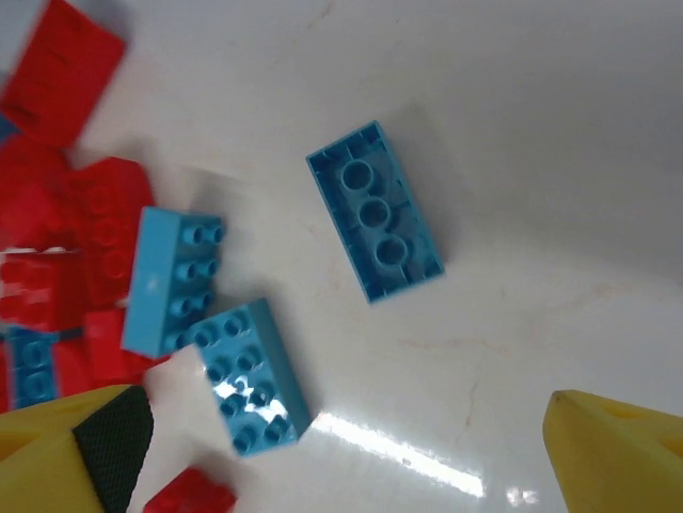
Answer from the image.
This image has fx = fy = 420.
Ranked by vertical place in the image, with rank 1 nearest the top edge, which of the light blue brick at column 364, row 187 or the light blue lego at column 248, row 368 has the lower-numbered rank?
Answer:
the light blue brick
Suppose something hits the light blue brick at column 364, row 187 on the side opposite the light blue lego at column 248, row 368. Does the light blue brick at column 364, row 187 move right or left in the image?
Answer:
left
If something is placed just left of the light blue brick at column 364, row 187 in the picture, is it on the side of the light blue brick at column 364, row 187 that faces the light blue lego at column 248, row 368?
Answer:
yes
